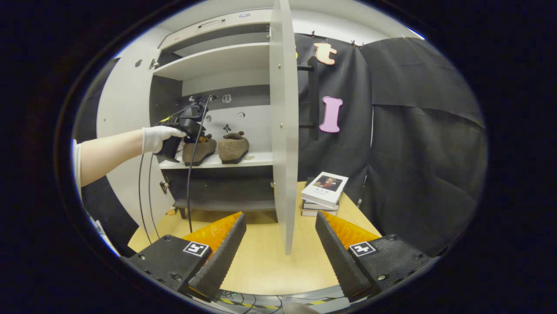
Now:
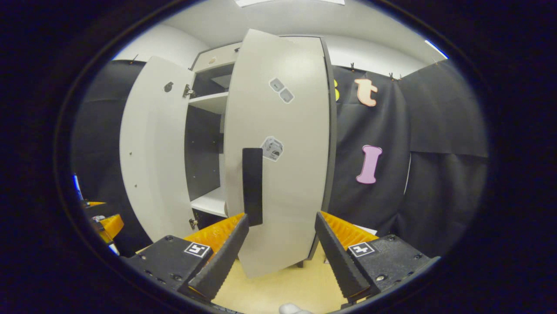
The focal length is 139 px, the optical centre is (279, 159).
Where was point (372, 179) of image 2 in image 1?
[336, 128]
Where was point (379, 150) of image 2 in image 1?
[340, 101]
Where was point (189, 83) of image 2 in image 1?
[155, 58]
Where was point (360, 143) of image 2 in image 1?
[319, 95]
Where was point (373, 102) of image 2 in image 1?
[332, 61]
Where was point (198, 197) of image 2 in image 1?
[166, 158]
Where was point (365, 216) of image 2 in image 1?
[335, 167]
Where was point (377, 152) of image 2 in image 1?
[338, 103]
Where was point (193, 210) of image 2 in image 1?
[162, 171]
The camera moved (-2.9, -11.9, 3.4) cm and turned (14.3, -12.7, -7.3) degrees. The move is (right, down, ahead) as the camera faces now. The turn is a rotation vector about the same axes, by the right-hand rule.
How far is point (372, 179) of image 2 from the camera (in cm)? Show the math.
In image 1: (336, 128)
Lens distortion: too large to triangulate
Depth ~ 81.9 cm
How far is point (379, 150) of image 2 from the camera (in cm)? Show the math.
In image 1: (340, 101)
Lens distortion: too large to triangulate
Depth ~ 80.4 cm
